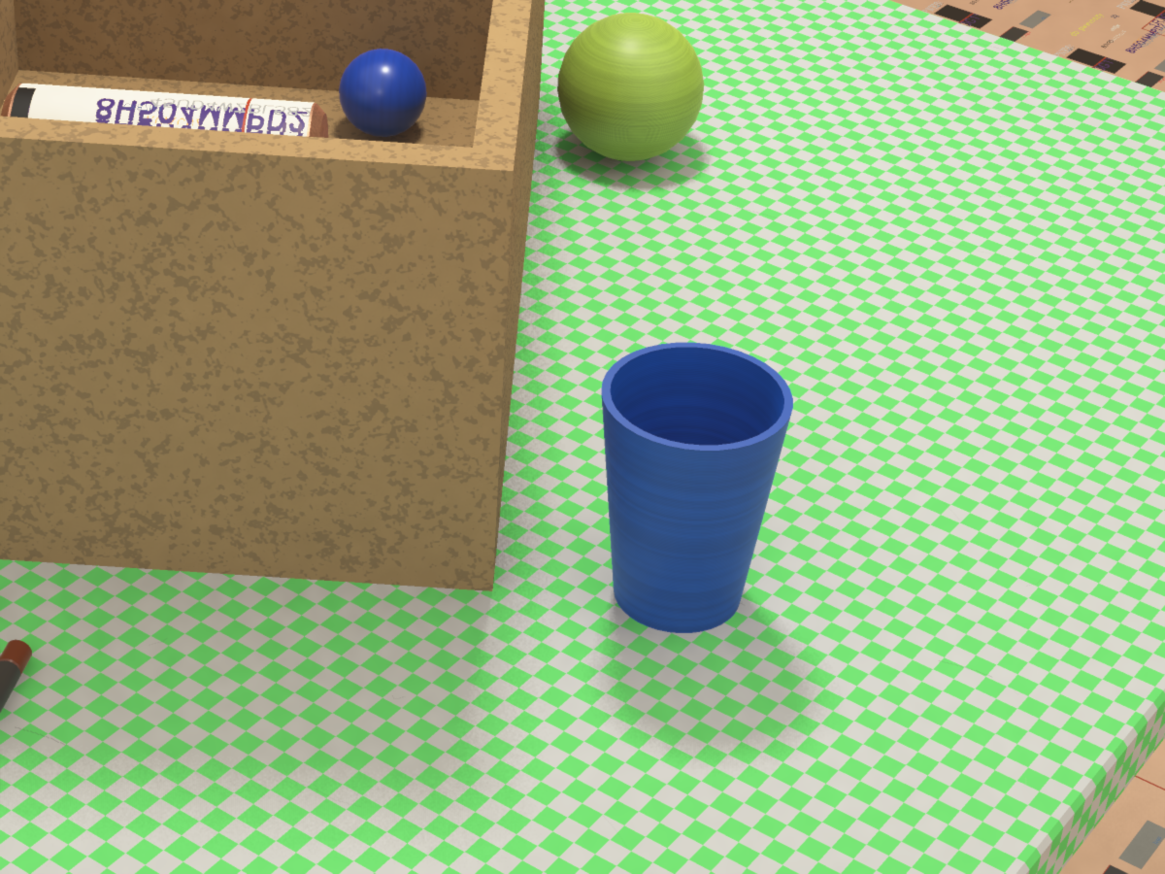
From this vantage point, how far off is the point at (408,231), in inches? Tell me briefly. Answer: The point at (408,231) sits 31.9 in from the camera.
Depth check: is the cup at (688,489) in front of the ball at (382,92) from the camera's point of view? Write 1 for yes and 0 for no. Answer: 1
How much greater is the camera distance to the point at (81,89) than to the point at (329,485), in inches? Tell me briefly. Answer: The point at (81,89) sits deeper in the scene than the point at (329,485), by 7.8 in.
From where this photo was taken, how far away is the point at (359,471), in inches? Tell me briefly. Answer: The point at (359,471) is at a depth of 34.1 in.
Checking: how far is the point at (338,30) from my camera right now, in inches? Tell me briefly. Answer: Along the camera's viewing axis, the point at (338,30) is 46.2 in out.
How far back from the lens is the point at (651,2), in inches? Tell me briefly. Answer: The point at (651,2) sits 51.1 in from the camera.
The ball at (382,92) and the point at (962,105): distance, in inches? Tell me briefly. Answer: The distance of the ball at (382,92) from the point at (962,105) is about 11.4 in.
